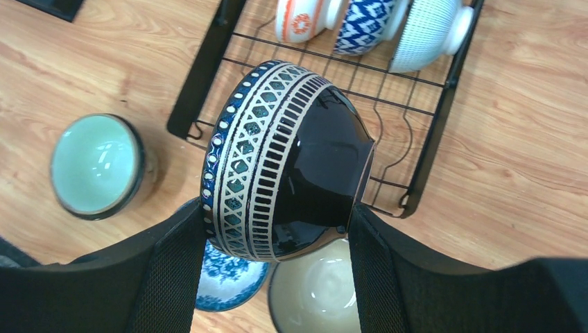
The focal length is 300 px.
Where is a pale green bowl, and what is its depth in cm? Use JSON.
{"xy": [102, 161], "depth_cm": 38.6}
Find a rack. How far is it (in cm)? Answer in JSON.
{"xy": [403, 102], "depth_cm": 35.8}
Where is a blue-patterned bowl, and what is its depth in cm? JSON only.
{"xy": [234, 275], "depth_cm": 34.0}
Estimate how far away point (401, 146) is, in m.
0.355
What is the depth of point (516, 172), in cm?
33.6
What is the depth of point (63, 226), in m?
0.426
